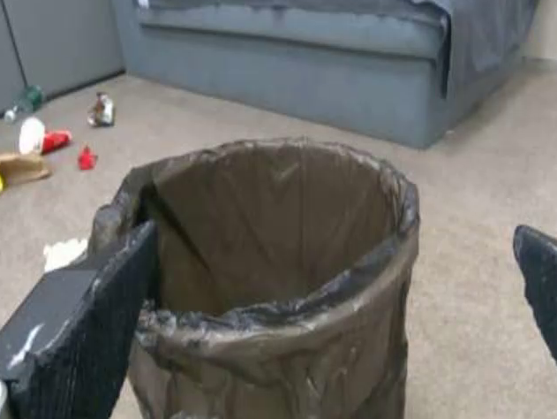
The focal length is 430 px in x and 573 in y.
Prompt: What's farther from the viewpoint: pixel 312,130 or pixel 472,366?
Response: Pixel 312,130.

Prompt: Please tell me the depth of pixel 353,374 as seen from the camera. Roughly is fine.
Response: 28 cm.

Prompt: Camera-to-pixel 12,150 range? Roughly is fine.
Response: 134 cm.

Prompt: Pixel 397,257 is how far from the camera? Roughly is fine.
Response: 28 cm.

Prompt: Can you tell how far pixel 402,108 is from the camera? Roughly is fine.
Response: 102 cm.

Prompt: Quick one: depth of pixel 297,105? Roughly is fine.
Response: 126 cm.

Prompt: Measure pixel 397,257 to pixel 12,150, straight line. Roughly is fine.
Response: 139 cm.

Prompt: Length of the straight line joining pixel 402,108 and pixel 353,374? Roughly is fine.
Response: 83 cm.

